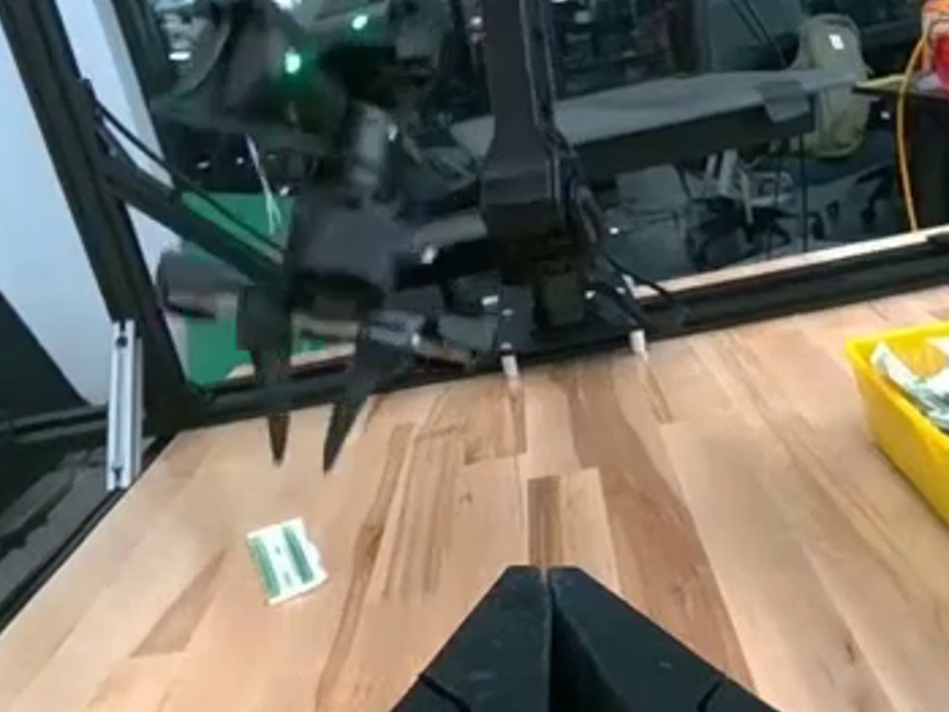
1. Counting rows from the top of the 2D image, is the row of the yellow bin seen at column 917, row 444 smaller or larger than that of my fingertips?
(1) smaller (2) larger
1
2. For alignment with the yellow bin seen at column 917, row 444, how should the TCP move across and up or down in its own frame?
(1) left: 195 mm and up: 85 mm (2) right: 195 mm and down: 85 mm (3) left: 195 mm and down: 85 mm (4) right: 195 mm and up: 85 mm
2
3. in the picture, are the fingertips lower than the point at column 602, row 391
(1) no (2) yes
2
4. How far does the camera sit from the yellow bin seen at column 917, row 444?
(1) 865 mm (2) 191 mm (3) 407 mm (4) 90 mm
3
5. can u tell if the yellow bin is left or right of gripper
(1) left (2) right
2
